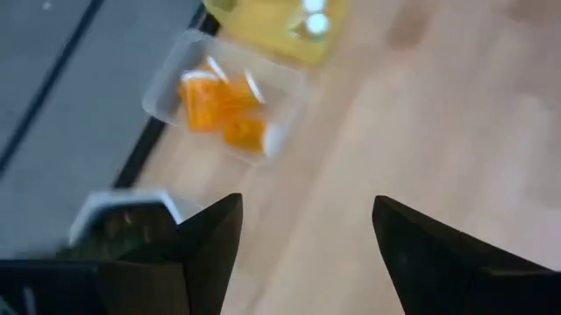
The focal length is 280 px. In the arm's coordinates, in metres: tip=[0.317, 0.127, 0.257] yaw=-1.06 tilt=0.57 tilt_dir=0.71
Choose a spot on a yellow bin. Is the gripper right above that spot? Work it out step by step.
Yellow bin: pixel (258, 20)
Where the gripper would land: (318, 218)
Error right in the picture ≈ -0.079 m
Error up in the picture ≈ 0.284 m
Picture right, in the arm's axes = (cos(yaw), sin(yaw)) = (cos(-1.06), sin(-1.06)) = (0.489, -0.872)
Picture up, in the arm's axes = (-sin(yaw), cos(yaw)) = (0.872, 0.489)
Move = error right × picture right + error up × picture up = -0.079 × (0.489, -0.872) + 0.284 × (0.872, 0.489) = (0.209, 0.208) m
Goal = tip + move = (0.317, 0.127) + (0.209, 0.208) = (0.526, 0.335) m
Distance to move = √(0.209² + 0.208²) = 0.295 m
Lined up (within 0.02 m)? 0.295 ≥ 0.02, so no
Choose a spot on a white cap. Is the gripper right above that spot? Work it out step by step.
White cap: pixel (318, 21)
Where the gripper would land: (318, 218)
Error right in the picture ≈ 0.008 m
Error up in the picture ≈ 0.268 m
Picture right, in the arm's axes = (cos(yaw), sin(yaw)) = (cos(-1.06), sin(-1.06)) = (0.489, -0.872)
Picture up, in the arm's axes = (-sin(yaw), cos(yaw)) = (0.872, 0.489)
Move = error right × picture right + error up × picture up = 0.008 × (0.489, -0.872) + 0.268 × (0.872, 0.489) = (0.238, 0.124) m
Goal = tip + move = (0.317, 0.127) + (0.238, 0.124) = (0.555, 0.251) m
Distance to move = √(0.238² + 0.124²) = 0.268 m
Lined up (within 0.02 m)? 0.268 ≥ 0.02, so no
